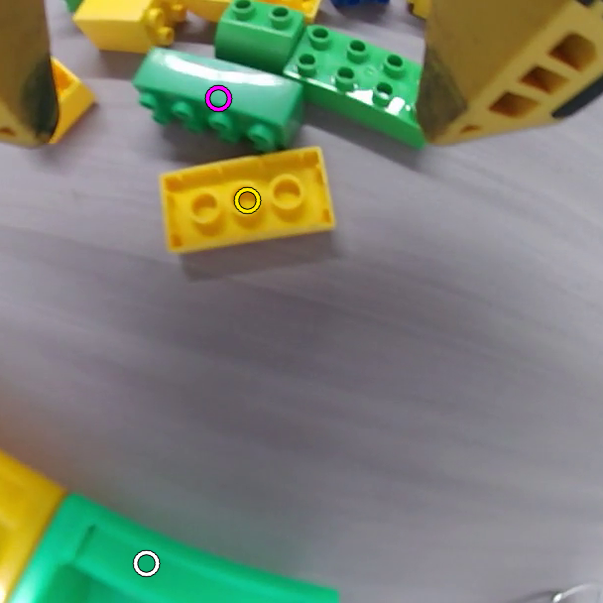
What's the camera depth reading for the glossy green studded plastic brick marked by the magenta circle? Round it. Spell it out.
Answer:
Thirteen centimetres
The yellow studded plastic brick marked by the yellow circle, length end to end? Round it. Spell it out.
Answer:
Six centimetres
